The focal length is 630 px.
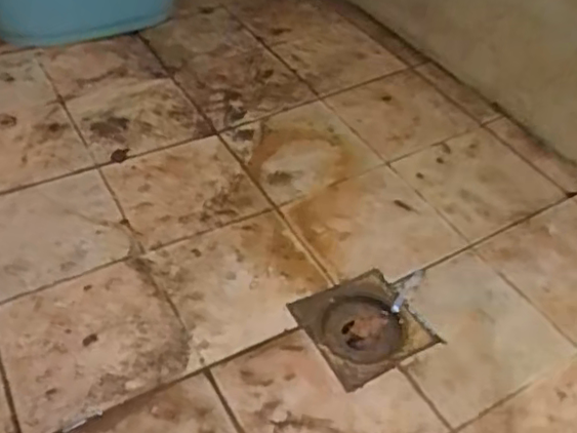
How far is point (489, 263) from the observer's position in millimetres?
627

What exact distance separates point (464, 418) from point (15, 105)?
0.632m

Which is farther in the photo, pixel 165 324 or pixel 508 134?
pixel 508 134

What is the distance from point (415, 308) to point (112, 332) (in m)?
0.278

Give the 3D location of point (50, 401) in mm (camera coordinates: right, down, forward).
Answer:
(-191, 149, 508)

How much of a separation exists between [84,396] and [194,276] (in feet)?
0.490

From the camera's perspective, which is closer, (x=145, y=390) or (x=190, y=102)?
(x=145, y=390)

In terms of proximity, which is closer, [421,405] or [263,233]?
[421,405]

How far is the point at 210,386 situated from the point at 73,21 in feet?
2.565

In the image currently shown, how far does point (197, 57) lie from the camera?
0.862 meters

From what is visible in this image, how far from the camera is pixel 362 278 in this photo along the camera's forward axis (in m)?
0.613

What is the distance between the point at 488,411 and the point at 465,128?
380 millimetres

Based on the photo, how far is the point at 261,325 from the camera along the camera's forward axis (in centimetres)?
57.3

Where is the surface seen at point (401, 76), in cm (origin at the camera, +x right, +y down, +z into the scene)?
(14.9, -18.5, 83.5)

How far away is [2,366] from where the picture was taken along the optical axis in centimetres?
52.7

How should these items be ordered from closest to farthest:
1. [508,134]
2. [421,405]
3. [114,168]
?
[421,405], [114,168], [508,134]

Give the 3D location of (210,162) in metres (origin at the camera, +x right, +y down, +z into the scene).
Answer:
(-0.089, -0.061, 0.722)

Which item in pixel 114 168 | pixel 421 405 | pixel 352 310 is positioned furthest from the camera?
pixel 114 168

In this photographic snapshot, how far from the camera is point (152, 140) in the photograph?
0.749m

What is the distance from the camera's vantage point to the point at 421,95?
81.2 centimetres

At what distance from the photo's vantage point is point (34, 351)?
0.539 m

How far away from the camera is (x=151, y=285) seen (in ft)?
1.960

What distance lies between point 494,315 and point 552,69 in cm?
32.3
